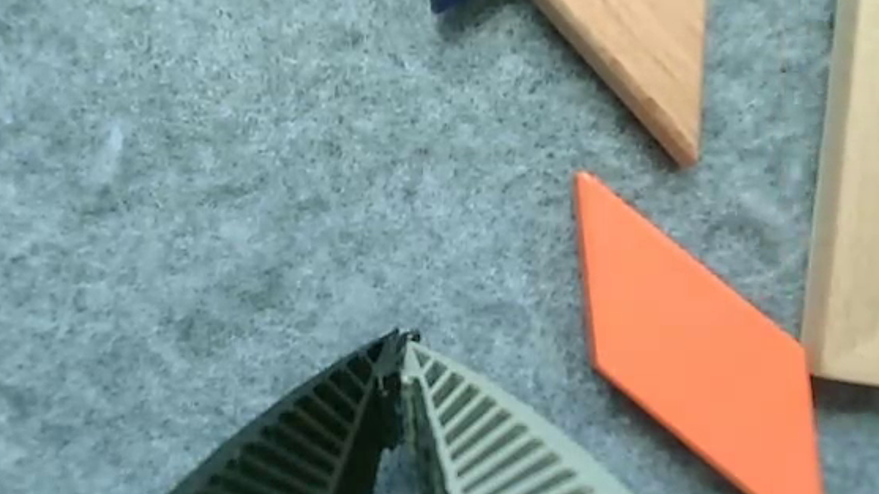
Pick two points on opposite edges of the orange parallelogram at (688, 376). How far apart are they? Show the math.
True span ≈ 2.5 cm
Opposite edges: (653, 419), (749, 304)
Span in pixels = sqrt((749 - 653)^2 + (419 - 304)^2) = 150 px
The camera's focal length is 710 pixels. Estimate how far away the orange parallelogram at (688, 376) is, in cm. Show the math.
Distance from the camera = focal length * true span / span in pixels = 710 * 2.5 / 150 = 11.8 cm
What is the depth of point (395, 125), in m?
0.13
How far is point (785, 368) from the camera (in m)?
0.12
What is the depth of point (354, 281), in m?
0.13
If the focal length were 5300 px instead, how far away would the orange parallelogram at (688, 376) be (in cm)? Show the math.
Distance from the camera = focal length * true span / span in pixels = 5300 * 2.5 / 150 = 88.3 cm
